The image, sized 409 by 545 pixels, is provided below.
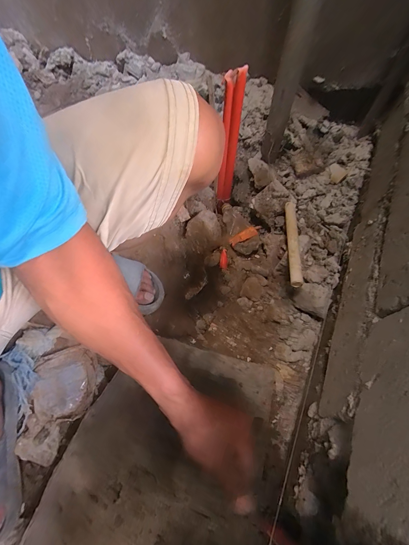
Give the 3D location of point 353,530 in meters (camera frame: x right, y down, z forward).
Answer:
(0.141, 0.245, 0.247)

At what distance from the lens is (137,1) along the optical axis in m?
0.801

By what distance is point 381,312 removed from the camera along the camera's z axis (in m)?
0.355

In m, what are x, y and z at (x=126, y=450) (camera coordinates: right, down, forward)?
(-0.139, 0.316, 0.463)

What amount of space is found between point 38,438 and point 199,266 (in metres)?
0.471

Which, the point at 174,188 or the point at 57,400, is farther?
the point at 57,400

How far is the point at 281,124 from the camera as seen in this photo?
0.684m

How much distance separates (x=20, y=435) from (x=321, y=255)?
721 millimetres

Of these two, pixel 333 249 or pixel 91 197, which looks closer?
pixel 91 197

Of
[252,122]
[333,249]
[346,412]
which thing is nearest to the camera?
[346,412]

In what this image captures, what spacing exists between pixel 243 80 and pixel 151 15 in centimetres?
55.6

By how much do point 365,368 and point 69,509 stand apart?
1.676ft

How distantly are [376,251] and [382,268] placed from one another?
6.1 centimetres

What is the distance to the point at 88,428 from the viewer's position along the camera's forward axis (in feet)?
1.571

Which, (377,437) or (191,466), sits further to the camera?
(191,466)

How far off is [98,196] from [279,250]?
0.471 meters

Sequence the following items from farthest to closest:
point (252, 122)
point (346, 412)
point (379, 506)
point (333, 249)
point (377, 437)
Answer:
point (252, 122) → point (333, 249) → point (346, 412) → point (377, 437) → point (379, 506)

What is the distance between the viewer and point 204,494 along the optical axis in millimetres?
437

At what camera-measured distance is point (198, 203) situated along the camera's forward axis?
74.1cm

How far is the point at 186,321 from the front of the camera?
0.621m

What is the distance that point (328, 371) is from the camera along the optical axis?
0.433 m

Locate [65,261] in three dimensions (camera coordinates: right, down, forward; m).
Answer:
(-0.145, -0.011, 0.271)

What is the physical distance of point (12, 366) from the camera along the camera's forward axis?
1.644 ft
